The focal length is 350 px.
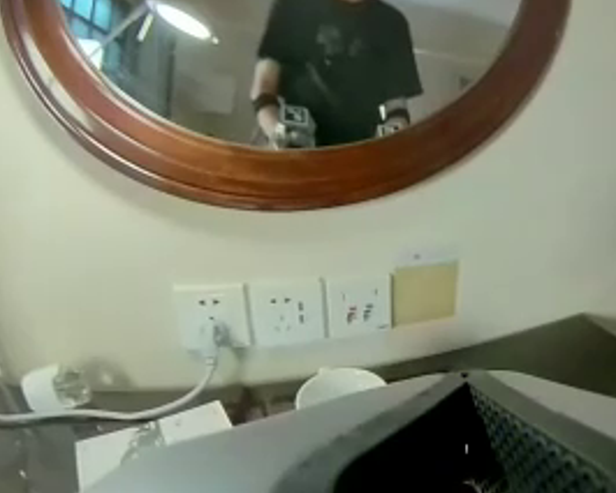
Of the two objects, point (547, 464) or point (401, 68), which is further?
point (401, 68)

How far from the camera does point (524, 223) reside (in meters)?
0.478

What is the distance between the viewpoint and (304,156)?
41.1cm

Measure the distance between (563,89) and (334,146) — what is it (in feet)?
1.260

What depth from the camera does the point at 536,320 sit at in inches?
21.15

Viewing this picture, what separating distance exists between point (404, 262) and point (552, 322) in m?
0.339

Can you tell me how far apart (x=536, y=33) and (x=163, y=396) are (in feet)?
2.404

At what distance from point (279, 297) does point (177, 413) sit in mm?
191

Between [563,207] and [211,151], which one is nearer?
[211,151]

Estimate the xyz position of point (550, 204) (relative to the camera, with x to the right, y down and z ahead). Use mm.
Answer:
(386, -62, 473)

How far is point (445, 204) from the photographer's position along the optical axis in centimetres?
46.1

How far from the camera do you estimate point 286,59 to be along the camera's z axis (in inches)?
15.18

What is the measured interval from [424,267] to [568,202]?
0.938 feet

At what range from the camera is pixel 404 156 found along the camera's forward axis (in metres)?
0.413

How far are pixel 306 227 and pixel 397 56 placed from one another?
243 mm

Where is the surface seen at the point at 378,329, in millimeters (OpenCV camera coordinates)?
(95, 121, 503)

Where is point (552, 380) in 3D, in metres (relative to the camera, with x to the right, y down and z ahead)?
(0.324, 0.209, 0.405)

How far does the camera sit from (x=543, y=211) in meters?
0.475

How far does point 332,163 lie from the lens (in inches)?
16.24

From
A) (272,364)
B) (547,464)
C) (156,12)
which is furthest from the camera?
(272,364)

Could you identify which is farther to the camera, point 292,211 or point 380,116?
point 292,211

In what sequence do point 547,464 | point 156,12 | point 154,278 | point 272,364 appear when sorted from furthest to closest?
1. point 272,364
2. point 154,278
3. point 156,12
4. point 547,464

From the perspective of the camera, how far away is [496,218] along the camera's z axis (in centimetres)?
47.3
